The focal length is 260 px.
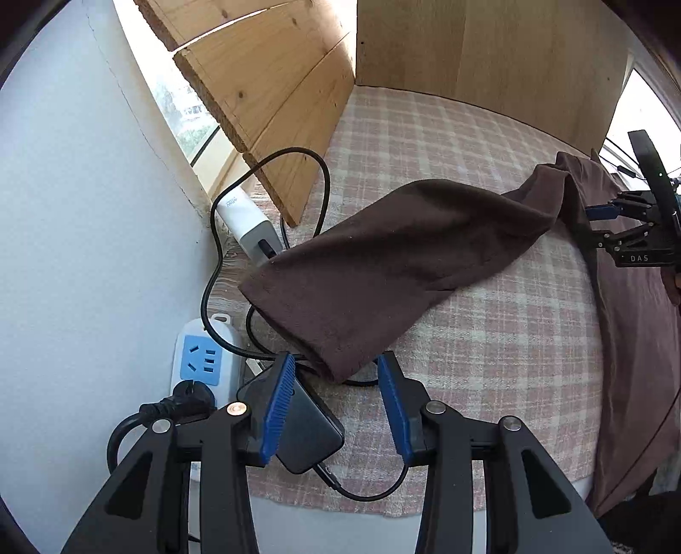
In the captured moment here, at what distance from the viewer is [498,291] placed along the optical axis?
0.189m

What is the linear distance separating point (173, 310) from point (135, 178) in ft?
0.296

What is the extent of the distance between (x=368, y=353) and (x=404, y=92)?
395 millimetres

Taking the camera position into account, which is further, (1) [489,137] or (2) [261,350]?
(1) [489,137]

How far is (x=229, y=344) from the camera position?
0.478 ft

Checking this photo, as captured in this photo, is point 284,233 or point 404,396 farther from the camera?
point 284,233

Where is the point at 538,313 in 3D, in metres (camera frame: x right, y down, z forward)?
(0.177, 0.024, 0.179)

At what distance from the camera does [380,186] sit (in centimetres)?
23.8

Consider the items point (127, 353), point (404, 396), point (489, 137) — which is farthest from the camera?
point (489, 137)

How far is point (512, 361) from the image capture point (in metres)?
0.166

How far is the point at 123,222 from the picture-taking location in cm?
9.9

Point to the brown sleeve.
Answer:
[383, 273]

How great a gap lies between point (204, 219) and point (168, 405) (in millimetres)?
128

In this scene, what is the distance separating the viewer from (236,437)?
64 millimetres

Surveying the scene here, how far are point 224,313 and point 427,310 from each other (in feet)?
0.501

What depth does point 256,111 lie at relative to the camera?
13.7 centimetres

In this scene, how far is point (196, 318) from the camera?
0.177 meters

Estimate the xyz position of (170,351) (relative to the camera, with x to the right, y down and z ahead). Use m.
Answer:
(-0.114, 0.045, 0.149)
